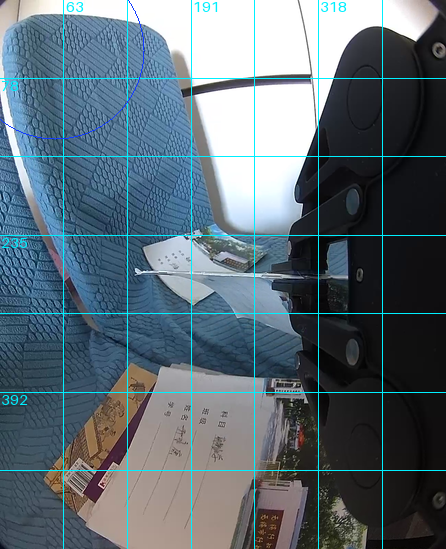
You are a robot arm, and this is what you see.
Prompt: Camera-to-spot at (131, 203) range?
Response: The estimated depth of the spot at (131, 203) from the camera is 15.5 in.

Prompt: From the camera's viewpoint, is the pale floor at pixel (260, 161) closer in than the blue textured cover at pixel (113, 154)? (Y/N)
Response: N

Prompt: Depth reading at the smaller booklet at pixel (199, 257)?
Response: In camera coordinates, the smaller booklet at pixel (199, 257) has a depth of 19.4 in.

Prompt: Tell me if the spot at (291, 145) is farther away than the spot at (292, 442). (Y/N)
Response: Y

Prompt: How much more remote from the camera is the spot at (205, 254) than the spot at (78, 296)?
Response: Relative to the spot at (78, 296), the spot at (205, 254) is further back by 6.5 in.

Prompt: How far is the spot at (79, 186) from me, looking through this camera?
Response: From the lens, the spot at (79, 186) is about 11.7 in away.

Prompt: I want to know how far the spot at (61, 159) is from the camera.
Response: Relative to the camera, the spot at (61, 159) sits at a depth of 10.3 in.

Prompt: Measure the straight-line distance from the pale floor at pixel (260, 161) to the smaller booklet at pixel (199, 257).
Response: The actual distance between the pale floor at pixel (260, 161) and the smaller booklet at pixel (199, 257) is close to 11.0 in.

